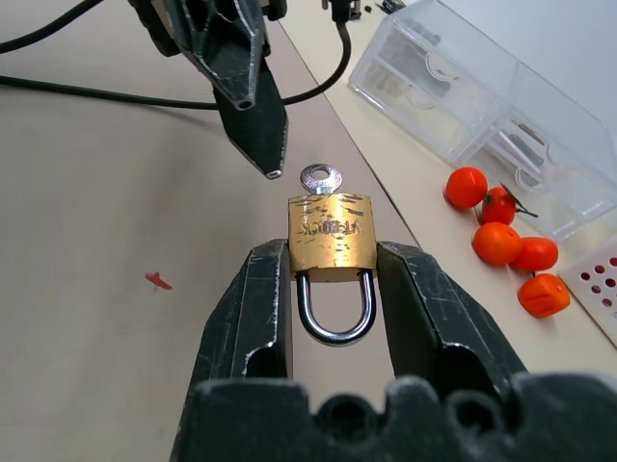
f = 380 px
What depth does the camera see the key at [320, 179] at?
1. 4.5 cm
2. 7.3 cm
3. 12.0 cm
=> 3
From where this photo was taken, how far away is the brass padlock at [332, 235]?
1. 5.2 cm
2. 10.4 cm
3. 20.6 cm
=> 2
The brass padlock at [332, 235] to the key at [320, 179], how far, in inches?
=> 0.9 in
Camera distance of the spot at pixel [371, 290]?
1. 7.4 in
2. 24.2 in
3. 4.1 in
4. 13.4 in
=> 3
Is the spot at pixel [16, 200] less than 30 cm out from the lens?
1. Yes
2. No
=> 1
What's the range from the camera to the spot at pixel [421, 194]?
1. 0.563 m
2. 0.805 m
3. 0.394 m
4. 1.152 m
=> 3
